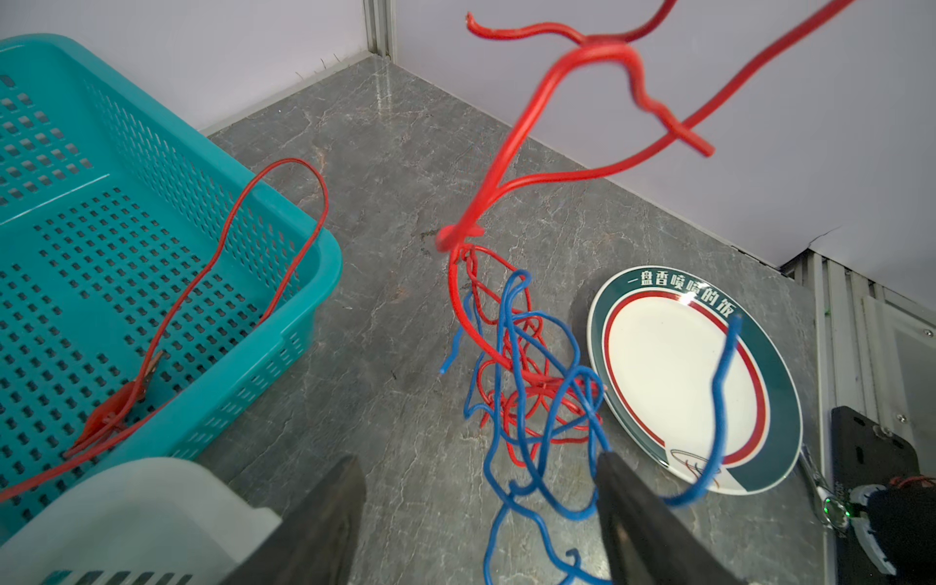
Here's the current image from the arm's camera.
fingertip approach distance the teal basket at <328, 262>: 12.5 cm
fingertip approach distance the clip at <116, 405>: 10.4 cm
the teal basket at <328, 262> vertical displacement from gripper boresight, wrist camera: up by 1.1 cm
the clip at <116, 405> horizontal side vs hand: left
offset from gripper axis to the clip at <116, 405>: left by 23.7 cm and down by 7.5 cm
